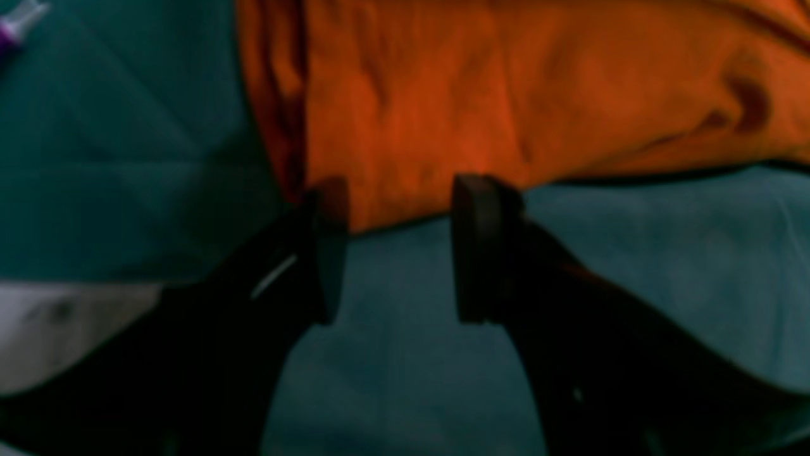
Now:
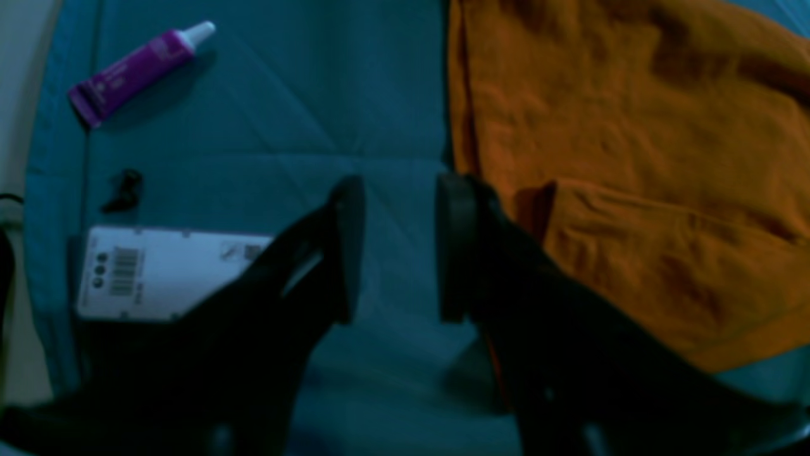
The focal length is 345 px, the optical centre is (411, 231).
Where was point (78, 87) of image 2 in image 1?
out of view
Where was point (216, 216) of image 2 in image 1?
[34, 248]
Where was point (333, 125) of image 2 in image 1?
[203, 118]
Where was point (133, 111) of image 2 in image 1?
out of view
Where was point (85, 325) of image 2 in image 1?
out of view
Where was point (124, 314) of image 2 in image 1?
out of view
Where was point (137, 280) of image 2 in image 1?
out of view
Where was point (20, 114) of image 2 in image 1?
out of view
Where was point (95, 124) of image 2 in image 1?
out of view
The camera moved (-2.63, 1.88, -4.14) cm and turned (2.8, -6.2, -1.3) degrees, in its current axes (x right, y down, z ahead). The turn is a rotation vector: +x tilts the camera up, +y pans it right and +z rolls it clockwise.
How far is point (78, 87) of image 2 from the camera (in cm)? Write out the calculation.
Match in image 1: out of view, so can't triangulate
Depth ≈ 17.9 cm
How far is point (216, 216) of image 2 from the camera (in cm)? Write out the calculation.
Match in image 1: (34, 248)
Lens distortion: too large to triangulate
Depth ≈ 19.0 cm
